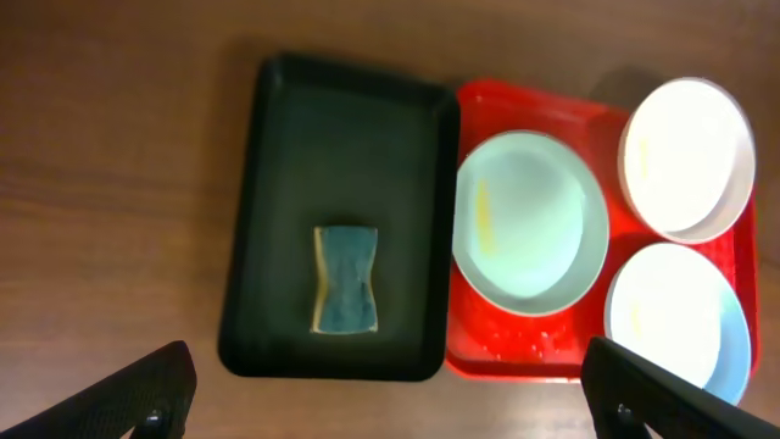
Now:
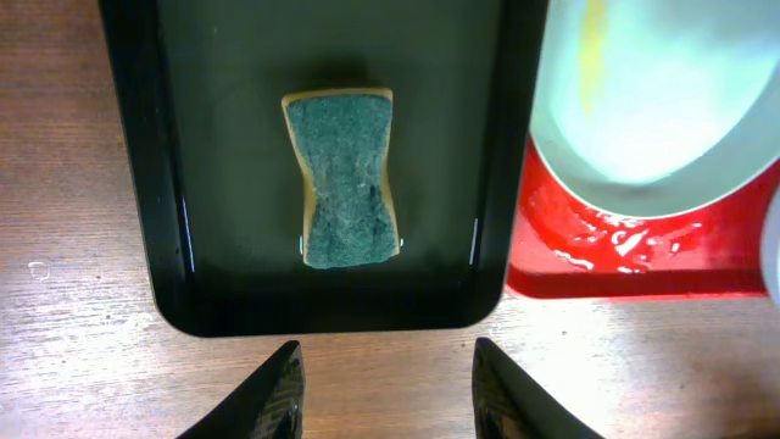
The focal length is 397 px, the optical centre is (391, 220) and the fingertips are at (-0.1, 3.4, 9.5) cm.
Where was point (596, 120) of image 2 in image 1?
[494, 255]
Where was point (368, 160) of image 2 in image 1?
[362, 265]
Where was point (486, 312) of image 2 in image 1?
[435, 371]
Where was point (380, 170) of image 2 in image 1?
[368, 272]
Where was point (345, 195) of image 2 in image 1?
[347, 285]
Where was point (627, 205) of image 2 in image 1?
[520, 307]
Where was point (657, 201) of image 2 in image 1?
[539, 305]
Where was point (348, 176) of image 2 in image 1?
[350, 273]
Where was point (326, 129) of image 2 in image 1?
[340, 244]
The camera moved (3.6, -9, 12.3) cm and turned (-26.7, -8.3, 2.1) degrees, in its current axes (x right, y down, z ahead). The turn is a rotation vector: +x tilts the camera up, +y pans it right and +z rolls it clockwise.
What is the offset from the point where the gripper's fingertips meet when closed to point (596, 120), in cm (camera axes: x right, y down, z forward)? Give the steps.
Same point in image 1: (494, 255)
Lens distortion: small
With the camera's turn undone = (494, 255) rotated by (26.7, 8.3, -2.1) degrees = (568, 53)
Shift in y = 53 - 120 = -67 px
Pixels from centre = 53 - 220 = -167 px
Depth = (focal length · move down - pixels from centre · move ahead) / shift = (397 · (-9) - (-167) · 12.3) / (-67) = (-3573 - (-2054.1)) / (-67) = -1518.9 / (-67) = 22.7 cm
Right of the camera = (x - centre x) · depth / focal length = (596 - 391) · 22.7 / 397 = 11.7 cm
Down from the camera = (y - centre y) · depth / focal length = (120 - 220) · 22.7 / 397 = -5.7 cm
From the fingertips = (right, down, depth) - fingertips = (11.7, -5.7, 22.7) - (-0.1, 3.4, 9.5) = (11.8, -9.1, 13.2) cm
Is that point where the fingertips would close? no
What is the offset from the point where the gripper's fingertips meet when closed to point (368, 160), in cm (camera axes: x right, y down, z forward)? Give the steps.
Same point in image 1: (362, 265)
Lens distortion: small
With the camera's turn undone = (362, 265) rotated by (26.7, 8.3, -2.1) degrees = (419, 73)
Shift in y = 73 - 160 = -87 px
Pixels from centre = 73 - 220 = -147 px
Depth = (focal length · move down - pixels from centre · move ahead) / shift = (397 · (-9) - (-147) · 12.3) / (-87) = (-3573 - (-1808.1)) / (-87) = -1764.9 / (-87) = 20.3 cm
Right of the camera = (x - centre x) · depth / focal length = (368 - 391) · 20.3 / 397 = -1.2 cm
Down from the camera = (y - centre y) · depth / focal length = (160 - 220) · 20.3 / 397 = -3.1 cm
From the fingertips = (right, down, depth) - fingertips = (-1.2, -3.1, 20.3) - (-0.1, 3.4, 9.5) = (-1.1, -6.5, 10.8) cm
Is that point where the fingertips would close? no
